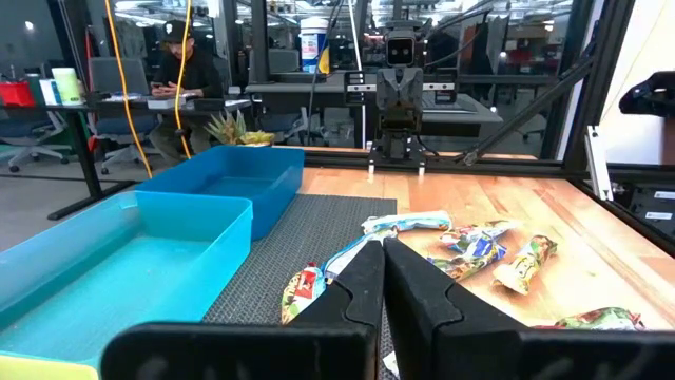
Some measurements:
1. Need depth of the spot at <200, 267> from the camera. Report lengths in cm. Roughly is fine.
about 31 centimetres
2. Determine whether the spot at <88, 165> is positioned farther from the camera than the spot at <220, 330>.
yes
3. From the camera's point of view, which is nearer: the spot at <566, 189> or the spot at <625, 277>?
the spot at <625, 277>
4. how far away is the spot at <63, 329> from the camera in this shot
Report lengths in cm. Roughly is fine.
about 31 centimetres
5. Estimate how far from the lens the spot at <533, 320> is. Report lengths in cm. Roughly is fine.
about 33 centimetres
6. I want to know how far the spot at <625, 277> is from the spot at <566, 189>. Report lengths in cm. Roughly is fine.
about 30 centimetres
